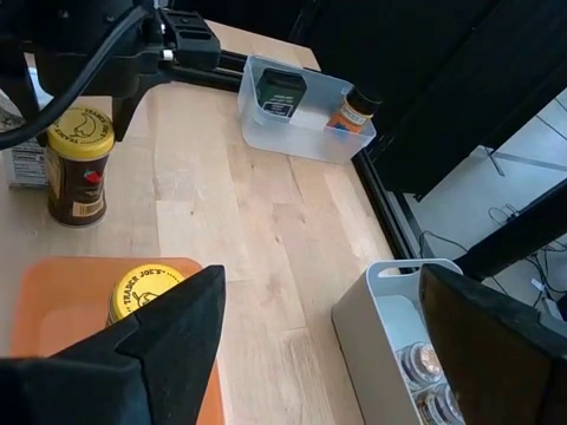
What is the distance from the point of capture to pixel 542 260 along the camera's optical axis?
2.33 meters

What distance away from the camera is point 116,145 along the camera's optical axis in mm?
428

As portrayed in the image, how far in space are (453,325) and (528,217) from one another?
1545 millimetres

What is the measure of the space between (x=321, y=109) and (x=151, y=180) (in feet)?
1.05

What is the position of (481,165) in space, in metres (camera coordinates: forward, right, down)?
(2.742, 1.426, -0.336)

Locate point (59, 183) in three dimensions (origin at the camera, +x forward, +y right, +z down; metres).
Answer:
(0.311, -0.182, -0.023)

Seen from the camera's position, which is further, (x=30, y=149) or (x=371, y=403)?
(x=371, y=403)

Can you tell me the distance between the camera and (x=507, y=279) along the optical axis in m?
2.06

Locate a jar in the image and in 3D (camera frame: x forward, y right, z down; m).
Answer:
[79, 168], at (0.295, -0.157, -0.034)

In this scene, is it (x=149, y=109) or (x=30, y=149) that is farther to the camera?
(x=149, y=109)

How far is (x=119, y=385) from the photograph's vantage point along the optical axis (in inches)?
2.10

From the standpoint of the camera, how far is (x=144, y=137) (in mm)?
453

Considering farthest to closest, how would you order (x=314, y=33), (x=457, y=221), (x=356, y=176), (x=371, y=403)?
(x=457, y=221)
(x=314, y=33)
(x=356, y=176)
(x=371, y=403)

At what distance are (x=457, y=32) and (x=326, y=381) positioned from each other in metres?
1.30

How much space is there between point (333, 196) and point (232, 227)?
0.17m

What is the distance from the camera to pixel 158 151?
0.45m

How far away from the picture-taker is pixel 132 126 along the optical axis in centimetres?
45.5

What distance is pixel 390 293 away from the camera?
45.1 centimetres
